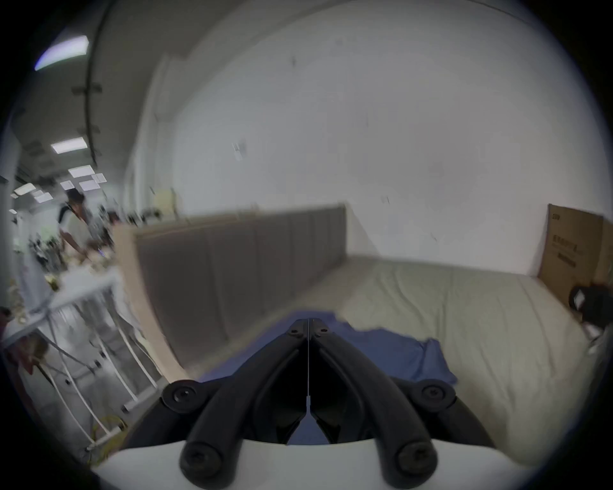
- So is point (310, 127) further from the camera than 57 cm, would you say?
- Yes
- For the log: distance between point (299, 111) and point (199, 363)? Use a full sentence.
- The straight-line distance between point (299, 111) and point (199, 363) is 167.3 cm.
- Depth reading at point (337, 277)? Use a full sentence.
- The camera's distance to point (337, 277) comes out to 89.9 cm.
